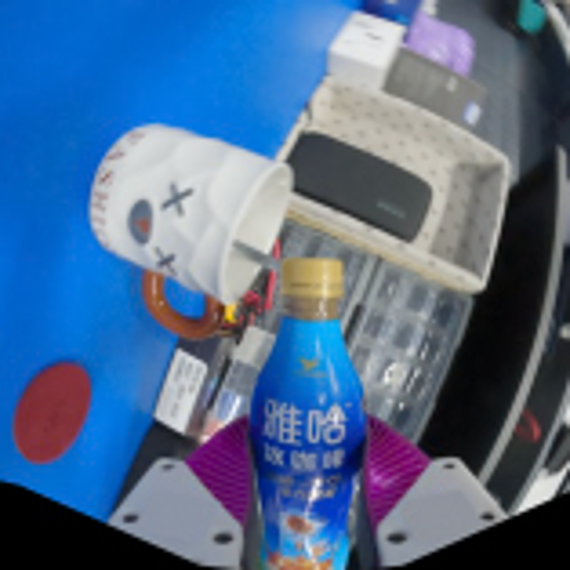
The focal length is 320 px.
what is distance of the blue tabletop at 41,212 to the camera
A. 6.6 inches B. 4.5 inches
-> B
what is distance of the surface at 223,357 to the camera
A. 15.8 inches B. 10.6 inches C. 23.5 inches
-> A
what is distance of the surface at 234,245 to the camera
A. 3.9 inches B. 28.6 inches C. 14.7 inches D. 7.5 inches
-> D
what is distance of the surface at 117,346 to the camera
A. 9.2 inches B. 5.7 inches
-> A
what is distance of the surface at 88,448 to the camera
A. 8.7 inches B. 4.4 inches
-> A
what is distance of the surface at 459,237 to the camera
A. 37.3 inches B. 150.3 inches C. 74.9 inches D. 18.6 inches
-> D
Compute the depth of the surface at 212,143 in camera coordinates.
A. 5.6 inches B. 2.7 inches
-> A
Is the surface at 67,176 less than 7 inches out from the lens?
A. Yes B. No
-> A
